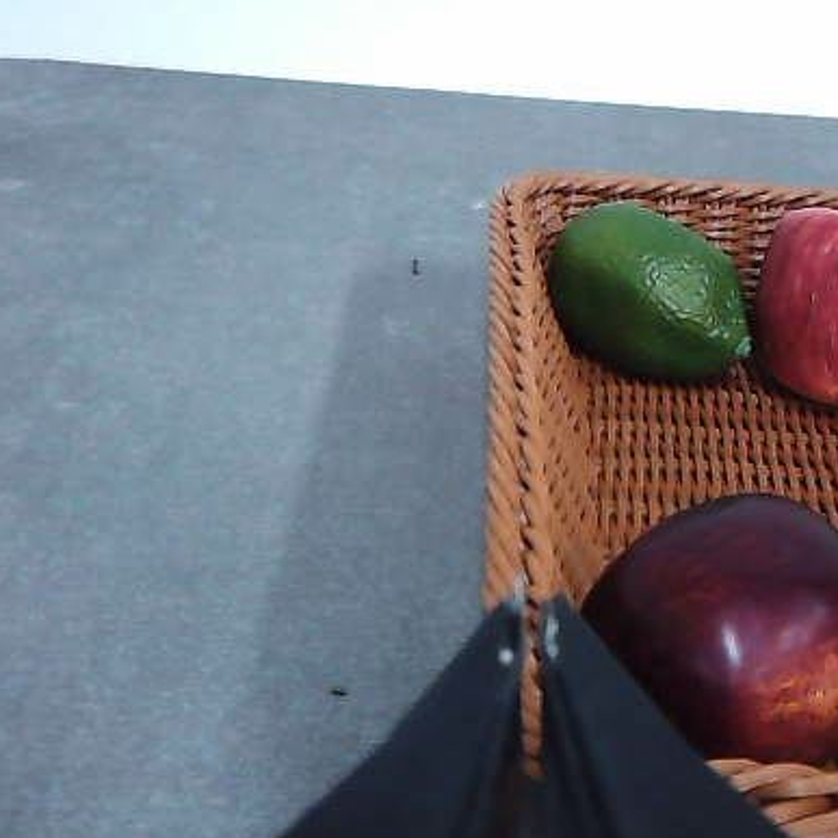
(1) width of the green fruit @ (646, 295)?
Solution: About 8.0 centimetres across.
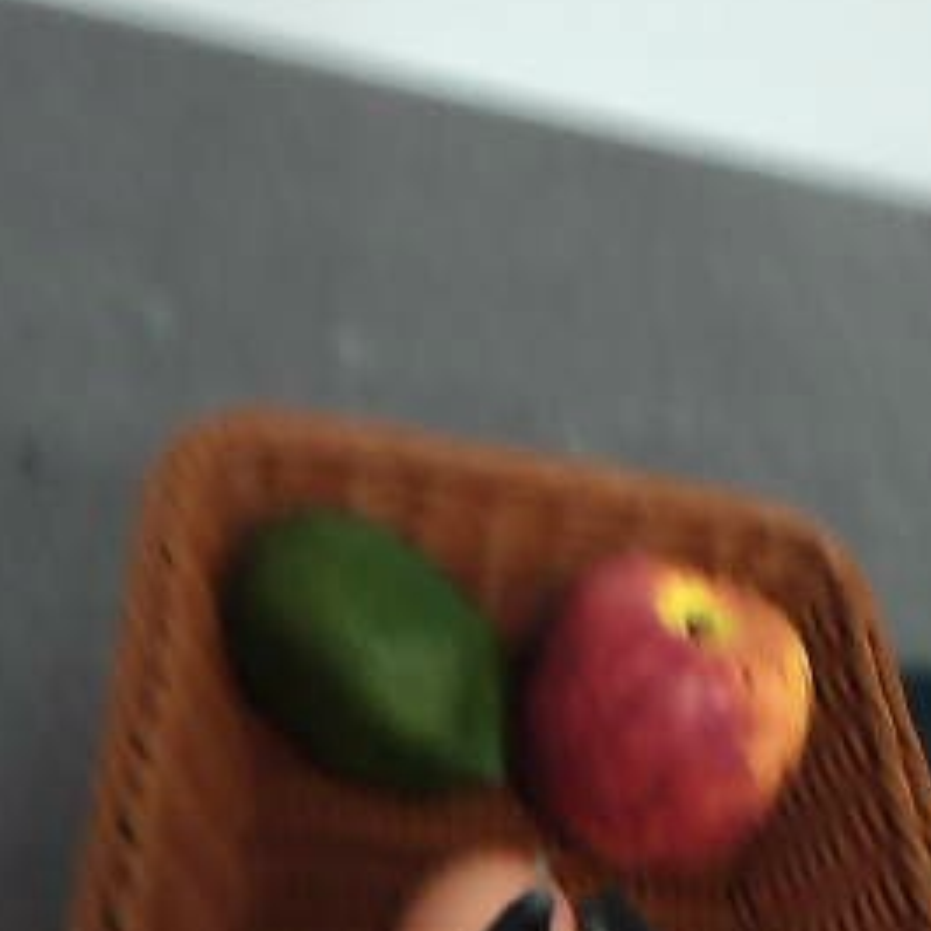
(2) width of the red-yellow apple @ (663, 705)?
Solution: About 6.7 centimetres across.
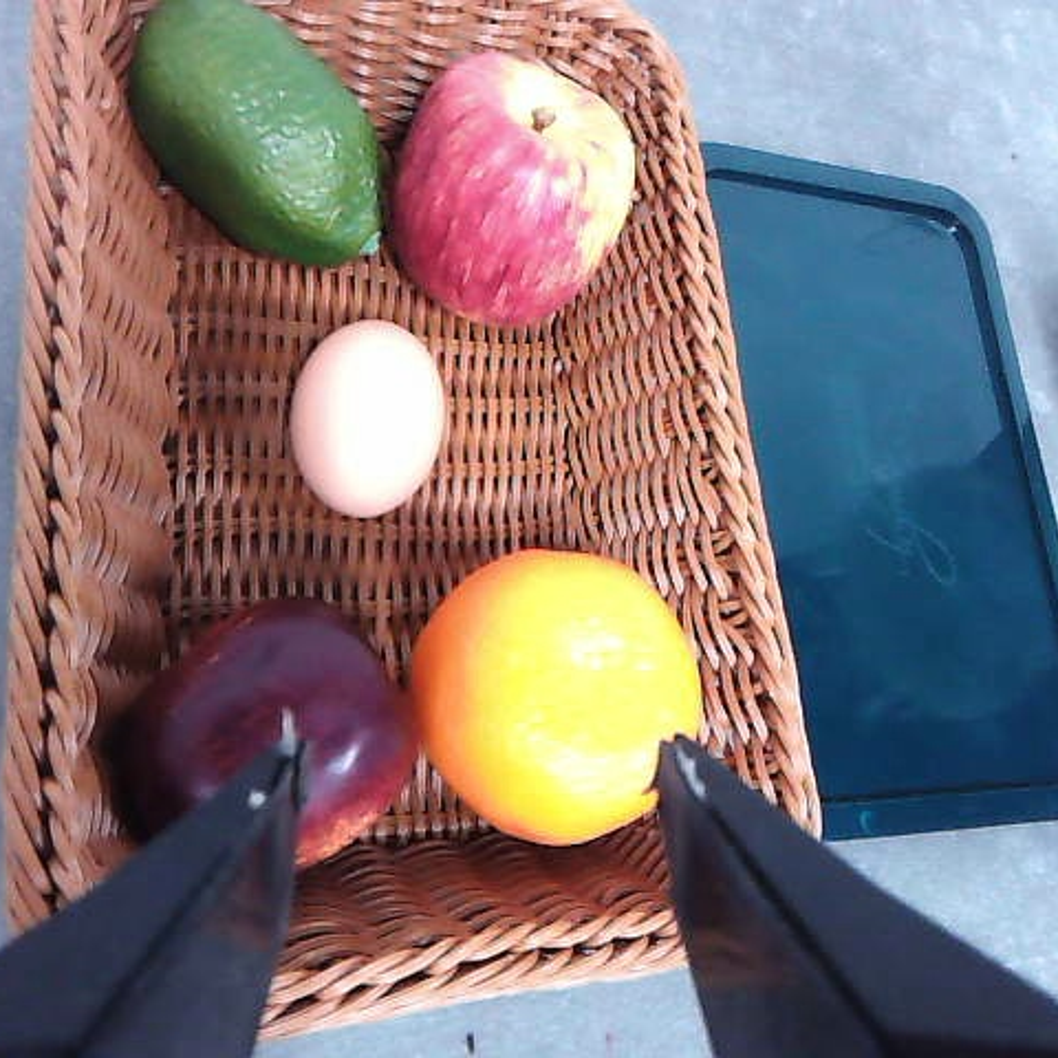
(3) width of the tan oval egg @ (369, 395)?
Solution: About 4.2 centimetres across.
